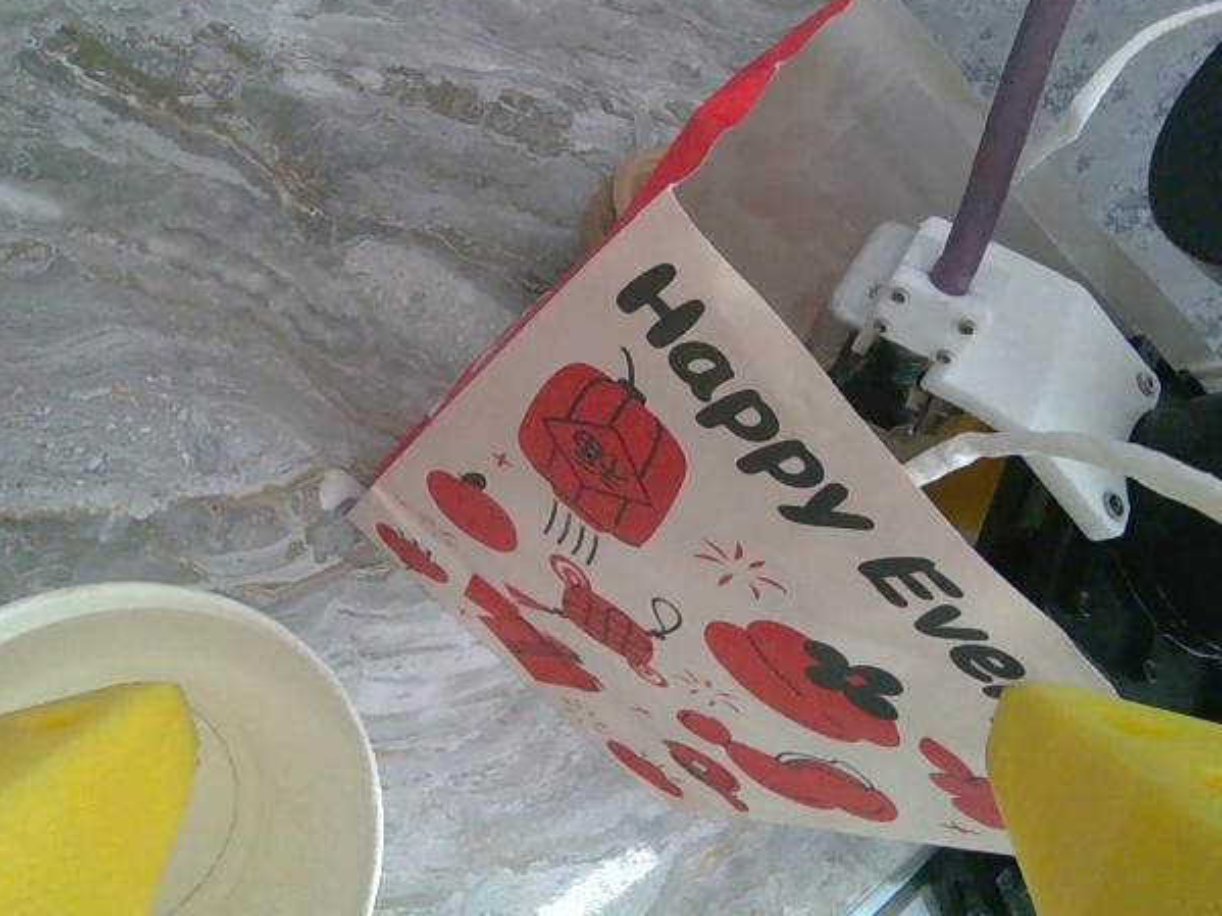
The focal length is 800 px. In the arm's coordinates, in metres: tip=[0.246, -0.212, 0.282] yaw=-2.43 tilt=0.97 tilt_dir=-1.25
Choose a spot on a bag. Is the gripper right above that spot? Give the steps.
Bag: pixel (733, 490)
Where the gripper would land: (261, 765)
Gap right in the picture ≈ 0.059 m
Gap up in the picture ≈ 0.053 m
Picture right, in the arm's axes = (cos(yaw), sin(yaw)) = (cos(-2.43), sin(-2.43)) = (-0.757, -0.653)
Picture up, in the arm's axes = (-sin(yaw), cos(yaw)) = (0.653, -0.757)
Move = gap right × picture right + gap up × picture up = 0.059 × (-0.757, -0.653) + 0.053 × (0.653, -0.757) = (-0.010, -0.079) m
Target = tip + move = (0.246, -0.212) + (-0.010, -0.079) = (0.236, -0.291) m
Distance to move = √((-0.010)² + (-0.079)²) = 0.080 m
Lined up (within 0.02 m)? 0.080 ≥ 0.02, so no
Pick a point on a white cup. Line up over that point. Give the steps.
White cup: pixel (266, 755)
Where the gripper would land: (261, 765)
Gap right in the picture ≈ -0.017 m
Gap up in the picture ≈ 0.000 m
Picture right, in the arm's axes = (cos(yaw), sin(yaw)) = (cos(-2.43), sin(-2.43)) = (-0.757, -0.653)
Picture up, in the arm's axes = (-sin(yaw), cos(yaw)) = (0.653, -0.757)
Move = gap right × picture right + gap up × picture up = -0.017 × (-0.757, -0.653) + 0.000 × (0.653, -0.757) = (0.013, 0.011) m
Target = tip + move = (0.246, -0.212) + (0.013, 0.011) = (0.259, -0.201) m
Distance to move = √(0.013² + 0.011²) = 0.017 m
Lined up before moving (within 0.02 m)? 0.017 < 0.02, so yes
